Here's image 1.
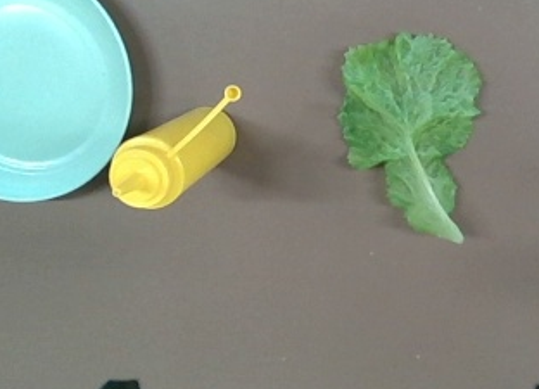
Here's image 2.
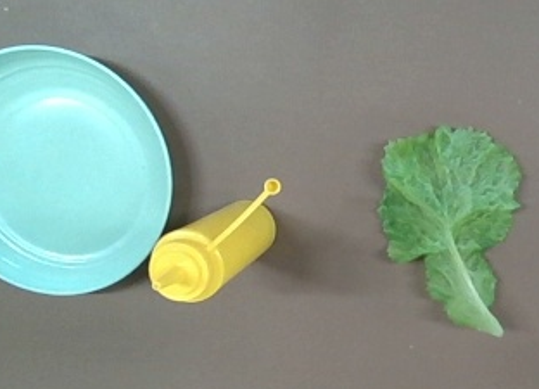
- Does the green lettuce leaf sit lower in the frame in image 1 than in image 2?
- no
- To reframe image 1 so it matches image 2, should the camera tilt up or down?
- up
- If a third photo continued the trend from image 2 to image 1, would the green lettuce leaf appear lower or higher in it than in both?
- higher
